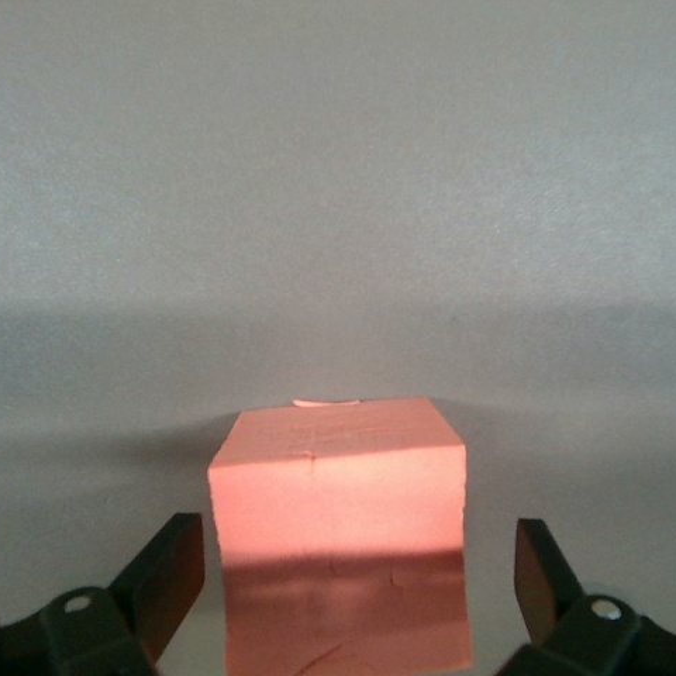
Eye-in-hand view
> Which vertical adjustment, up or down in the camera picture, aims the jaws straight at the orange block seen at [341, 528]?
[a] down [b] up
b
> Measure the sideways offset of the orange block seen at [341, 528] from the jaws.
left 0.2 centimetres
